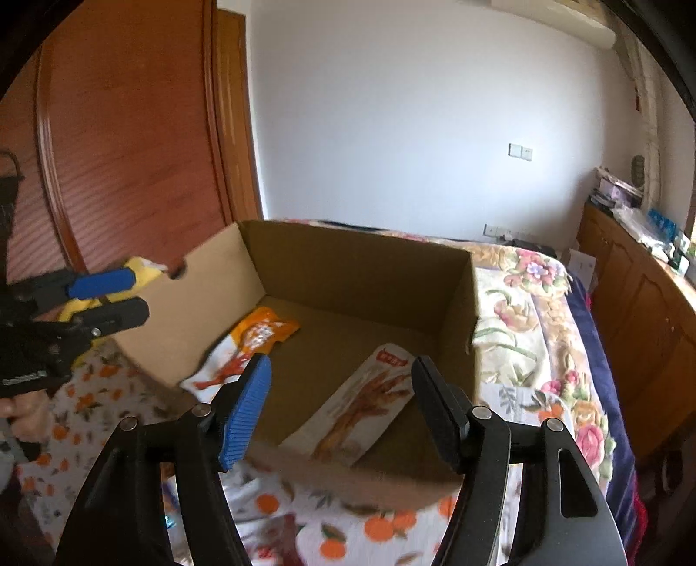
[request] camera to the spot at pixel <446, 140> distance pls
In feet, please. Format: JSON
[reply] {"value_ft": 4.8}
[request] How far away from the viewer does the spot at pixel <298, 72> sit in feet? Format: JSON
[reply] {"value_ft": 4.8}
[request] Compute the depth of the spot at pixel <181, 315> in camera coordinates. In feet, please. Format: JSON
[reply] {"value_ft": 0.9}
